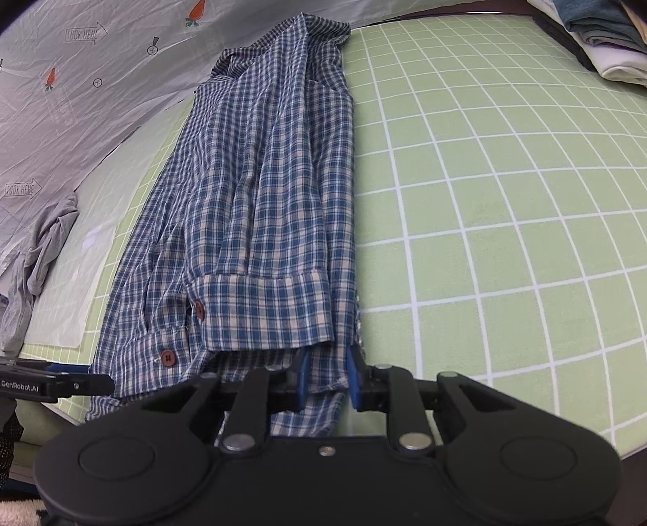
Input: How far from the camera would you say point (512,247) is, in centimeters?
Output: 17.6 cm
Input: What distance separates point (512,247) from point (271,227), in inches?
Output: 6.8 in
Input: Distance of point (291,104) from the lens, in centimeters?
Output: 25.5 cm
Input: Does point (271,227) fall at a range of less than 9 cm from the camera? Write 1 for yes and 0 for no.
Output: 0
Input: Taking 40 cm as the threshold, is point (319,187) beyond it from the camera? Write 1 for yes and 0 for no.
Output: 0
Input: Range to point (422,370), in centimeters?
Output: 16.4 cm
